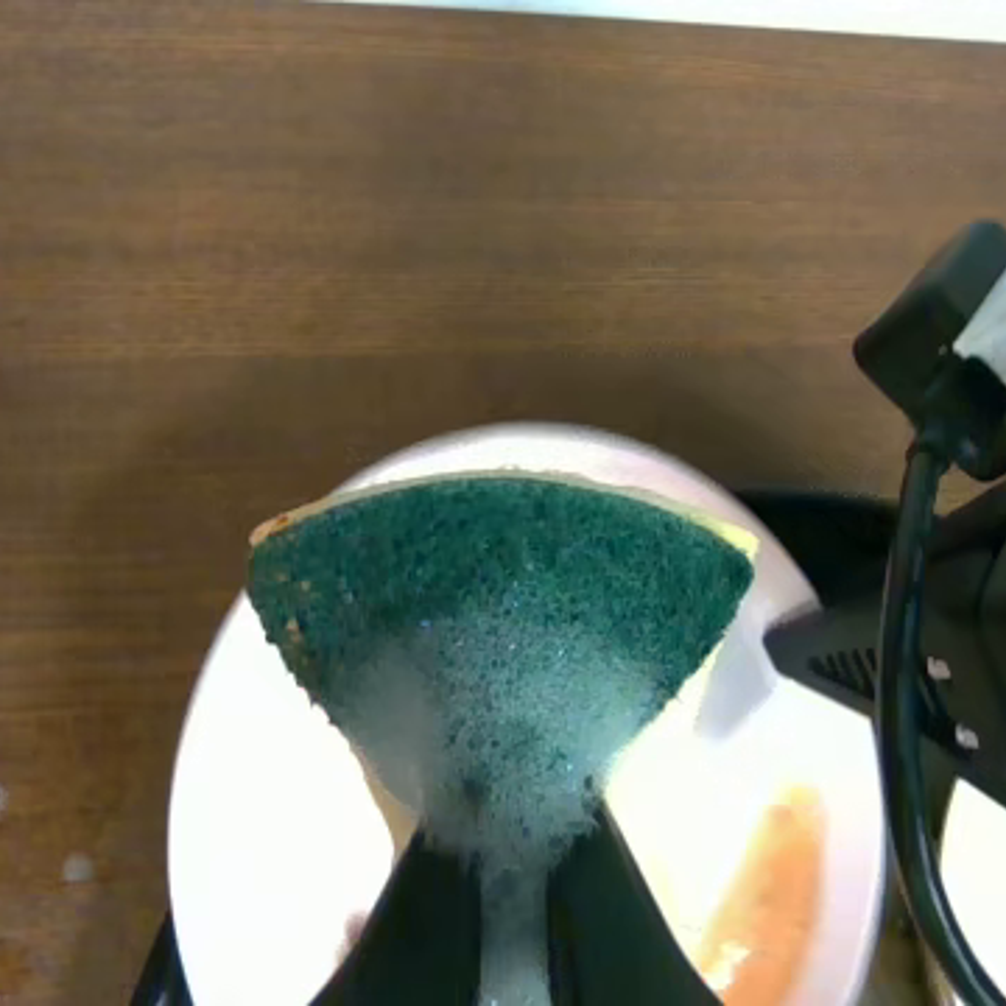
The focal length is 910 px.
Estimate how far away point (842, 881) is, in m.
0.246
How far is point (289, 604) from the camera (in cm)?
8.3
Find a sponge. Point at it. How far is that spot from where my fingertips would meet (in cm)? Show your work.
Where the fingertips would meet: at (515, 826), depth ≈ 9.5 cm
Sponge: at (496, 610), depth ≈ 8.0 cm
Forward = object depth - fingertip depth = 8.0 - 9.5 = -1.5 cm
Right of the fingertips ≈ -0.2 cm
Down from the fingertips ≈ -2.4 cm
Total distance = √(forward² + right² + down²) = √((-1.5)² + (-0.2)² + (-2.4)²) = 2.8 cm
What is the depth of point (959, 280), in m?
0.164
